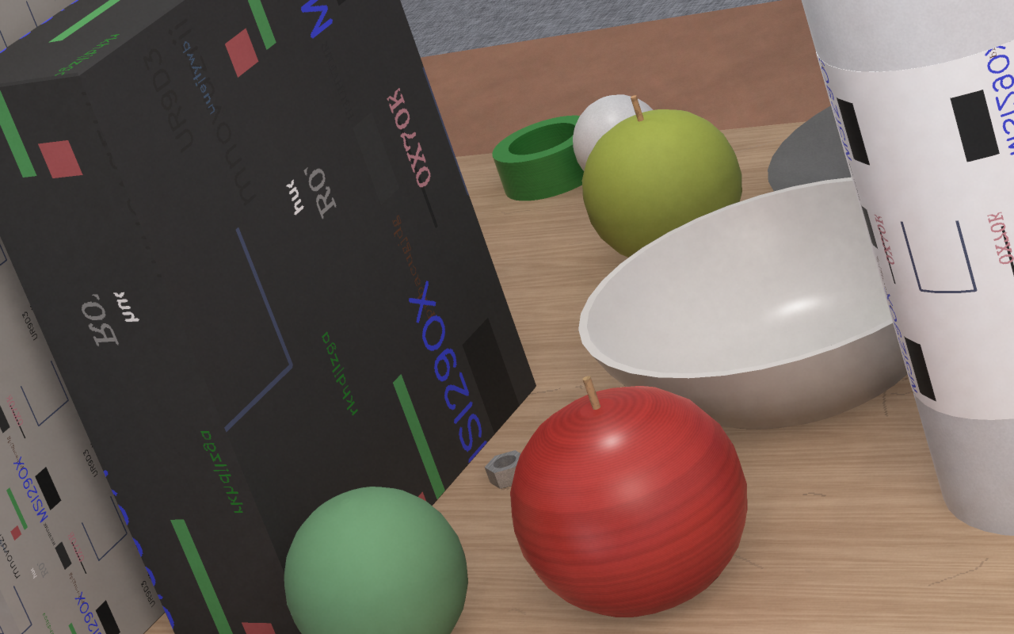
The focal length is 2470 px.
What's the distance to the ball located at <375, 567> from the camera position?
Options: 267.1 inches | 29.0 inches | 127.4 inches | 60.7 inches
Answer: 29.0 inches
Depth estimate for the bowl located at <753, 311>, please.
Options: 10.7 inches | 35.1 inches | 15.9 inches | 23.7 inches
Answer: 35.1 inches
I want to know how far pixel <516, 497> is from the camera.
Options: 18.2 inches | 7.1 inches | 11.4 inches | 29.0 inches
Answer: 29.0 inches
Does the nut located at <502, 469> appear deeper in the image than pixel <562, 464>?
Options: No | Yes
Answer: Yes
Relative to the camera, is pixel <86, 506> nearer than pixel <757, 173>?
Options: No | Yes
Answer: Yes
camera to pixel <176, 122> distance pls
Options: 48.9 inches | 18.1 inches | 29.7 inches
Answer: 29.7 inches
